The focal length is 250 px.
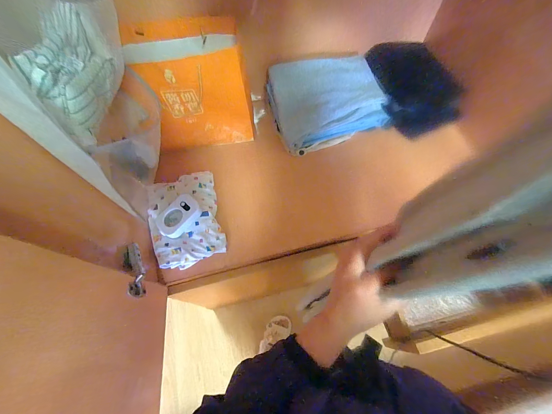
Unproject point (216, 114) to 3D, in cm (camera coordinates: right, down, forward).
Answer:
(-16.0, -25.1, 69.2)

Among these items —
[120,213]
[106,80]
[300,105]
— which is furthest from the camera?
[300,105]

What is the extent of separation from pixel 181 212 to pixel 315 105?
1.496 feet

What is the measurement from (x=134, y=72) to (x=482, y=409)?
1.301 metres

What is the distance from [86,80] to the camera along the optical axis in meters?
0.366

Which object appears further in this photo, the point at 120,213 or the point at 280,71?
the point at 280,71

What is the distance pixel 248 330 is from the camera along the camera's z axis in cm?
115.3

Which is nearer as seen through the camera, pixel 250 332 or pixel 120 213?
pixel 120 213

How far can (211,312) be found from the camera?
119.2 centimetres

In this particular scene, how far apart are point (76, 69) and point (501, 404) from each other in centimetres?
128.7

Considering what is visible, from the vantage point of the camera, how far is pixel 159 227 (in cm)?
63.2

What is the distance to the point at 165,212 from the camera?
64.1 centimetres

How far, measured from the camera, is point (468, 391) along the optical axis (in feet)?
2.521

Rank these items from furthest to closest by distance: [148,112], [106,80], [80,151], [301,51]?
[301,51] > [148,112] > [106,80] > [80,151]

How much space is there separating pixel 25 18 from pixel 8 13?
1.9cm

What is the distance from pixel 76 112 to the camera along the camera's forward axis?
358 mm

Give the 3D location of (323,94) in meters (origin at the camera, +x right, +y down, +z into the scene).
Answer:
(0.132, -0.314, 0.707)

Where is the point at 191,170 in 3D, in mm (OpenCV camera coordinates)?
(-242, -103, 733)

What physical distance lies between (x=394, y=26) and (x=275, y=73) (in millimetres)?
415

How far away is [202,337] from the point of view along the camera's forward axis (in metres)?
1.147

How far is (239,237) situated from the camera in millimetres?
676

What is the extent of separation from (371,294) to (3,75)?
18.50 inches

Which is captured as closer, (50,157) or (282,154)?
(50,157)
